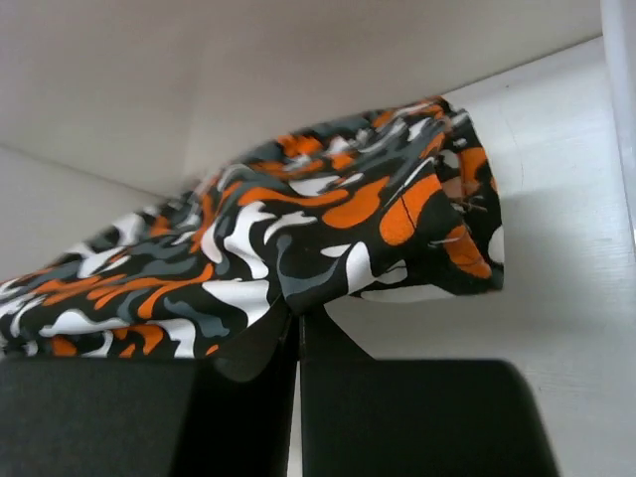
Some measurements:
the spot at pixel <578, 199> further from lens than the spot at pixel <11, 130> no
What's the camera depth reading for the spot at pixel <279, 57>? A rough figure will do. Its depth is about 47 centimeters.
Looking at this photo, what's the depth of the spot at pixel <265, 137>? A rough figure will do. I'd say 67 centimeters.
Looking at this photo, would you say the spot at pixel <469, 84> is nearer to the camera than the spot at pixel <188, 28>? no
How far away does the spot at pixel <174, 60> sit from the point where this was shot? A rough figure will do. 48 centimeters from the camera.
